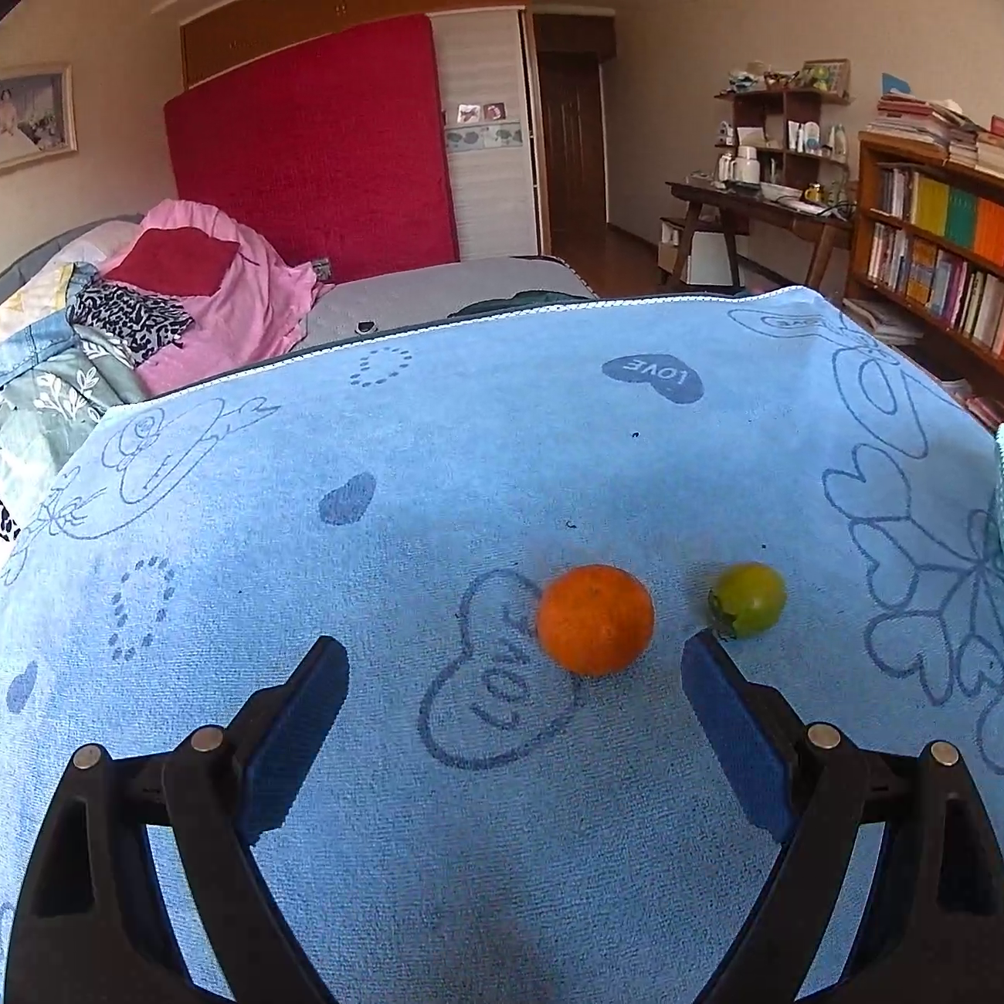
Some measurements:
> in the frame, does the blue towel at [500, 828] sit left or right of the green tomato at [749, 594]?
left
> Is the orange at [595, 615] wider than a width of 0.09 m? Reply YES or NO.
NO
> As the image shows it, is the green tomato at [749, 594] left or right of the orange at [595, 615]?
right
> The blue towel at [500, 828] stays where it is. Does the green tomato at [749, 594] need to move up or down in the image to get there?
down
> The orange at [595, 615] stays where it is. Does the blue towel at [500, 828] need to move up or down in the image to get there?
up
